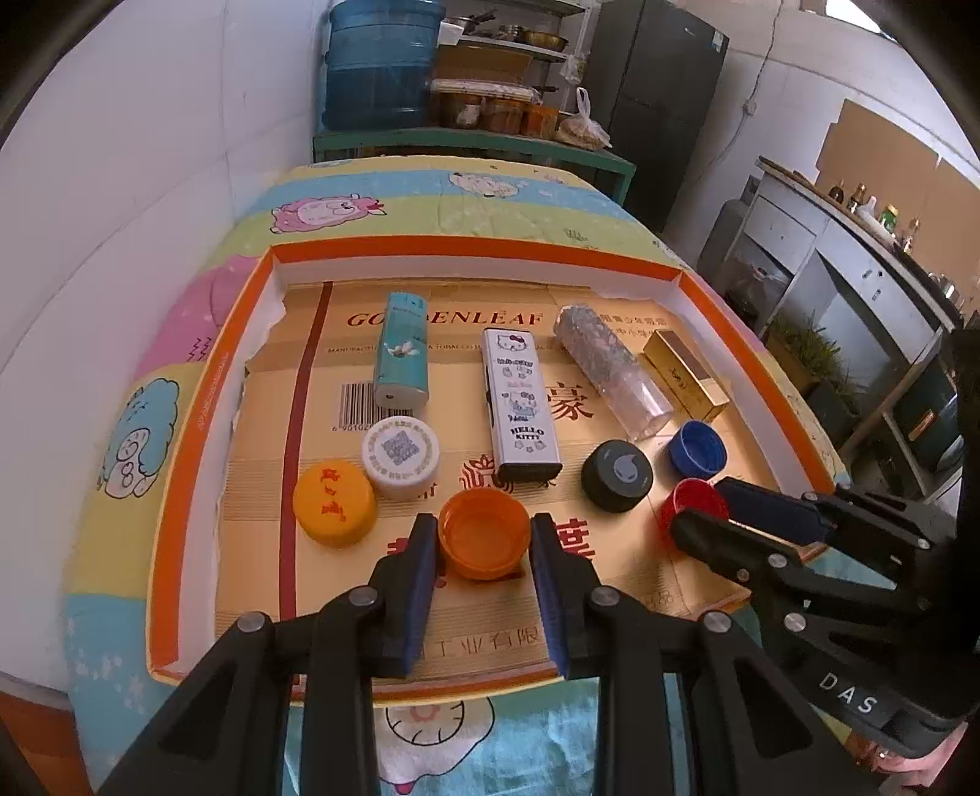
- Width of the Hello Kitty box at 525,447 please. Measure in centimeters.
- 2.6 centimeters
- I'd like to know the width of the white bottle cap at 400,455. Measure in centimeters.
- 2.8 centimeters
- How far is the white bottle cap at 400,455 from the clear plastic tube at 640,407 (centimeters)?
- 10.6 centimeters
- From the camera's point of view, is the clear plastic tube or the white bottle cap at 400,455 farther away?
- The clear plastic tube
